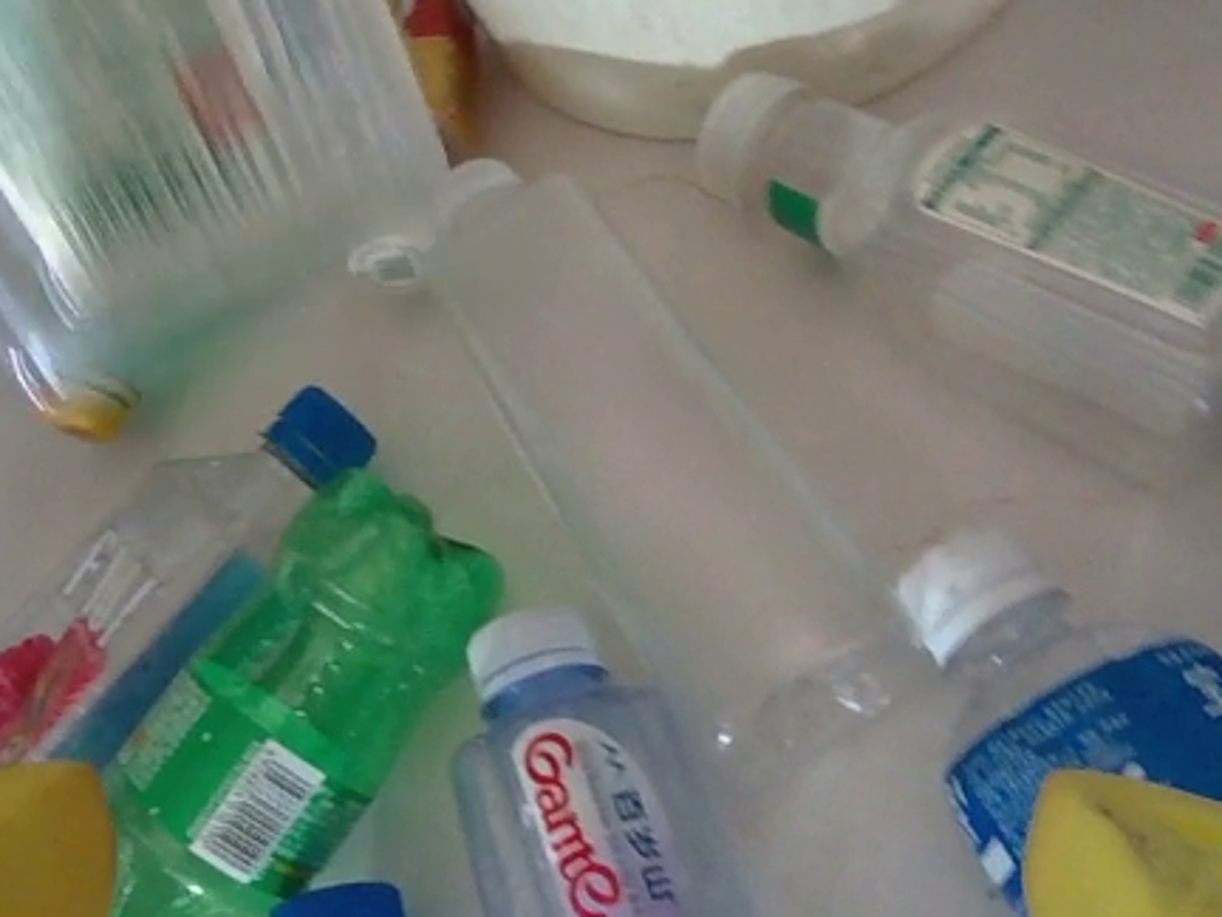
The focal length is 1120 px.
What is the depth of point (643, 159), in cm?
38.8
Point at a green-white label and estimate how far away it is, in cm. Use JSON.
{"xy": [1033, 199], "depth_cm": 26.4}
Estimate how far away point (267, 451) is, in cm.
33.4
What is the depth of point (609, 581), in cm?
26.6
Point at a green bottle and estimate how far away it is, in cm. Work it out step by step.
Location: (272, 737)
Endpoints: (151, 715), (332, 851)
Span in pixels = √((332 − 151)² + (851 − 715)²) = 226 px
Real span ≈ 5.7 cm
Distance = focal length × real span ÷ span in pixels = 1120 × 5.7 ÷ 226 = 28.2 cm
